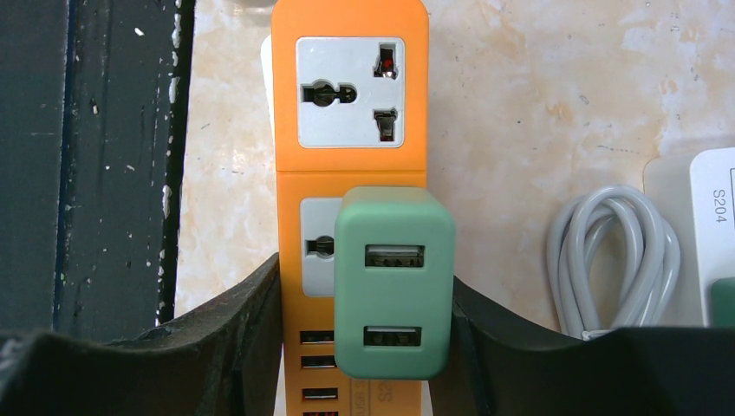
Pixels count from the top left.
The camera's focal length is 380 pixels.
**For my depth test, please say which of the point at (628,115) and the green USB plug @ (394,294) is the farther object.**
point at (628,115)

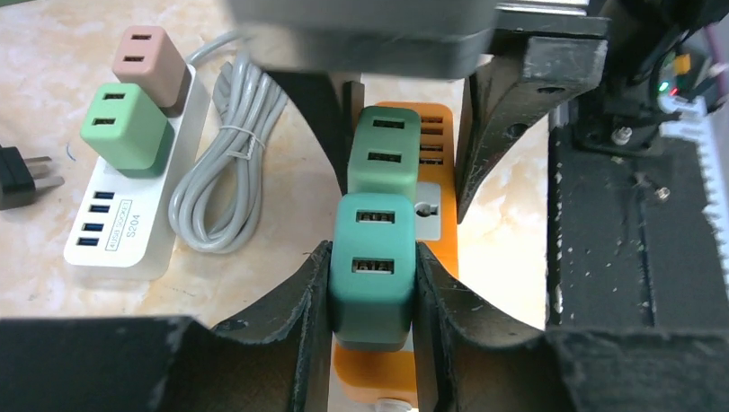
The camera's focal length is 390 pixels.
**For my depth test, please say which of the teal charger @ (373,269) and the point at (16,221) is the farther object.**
point at (16,221)

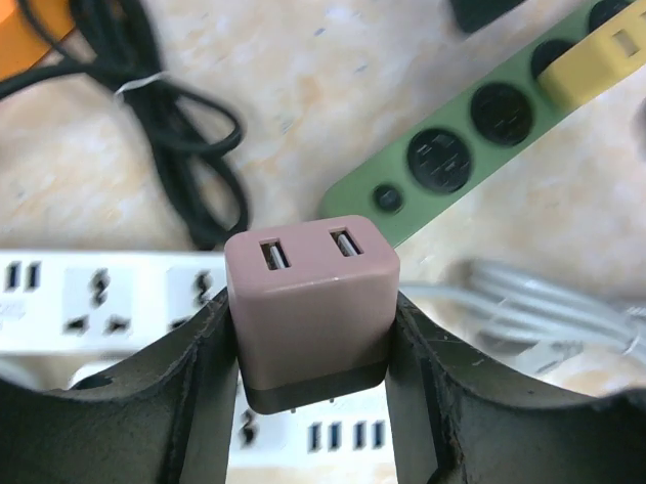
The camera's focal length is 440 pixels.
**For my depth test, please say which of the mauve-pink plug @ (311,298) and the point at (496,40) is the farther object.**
point at (496,40)

